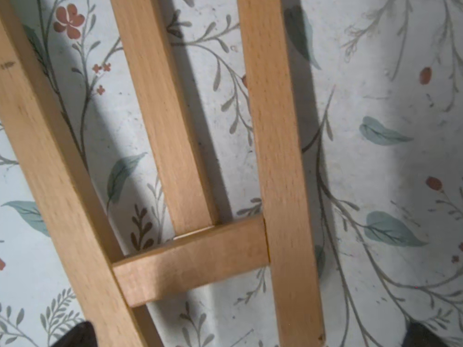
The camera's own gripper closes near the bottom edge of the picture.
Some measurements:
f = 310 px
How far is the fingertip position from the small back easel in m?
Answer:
Around 0.039 m
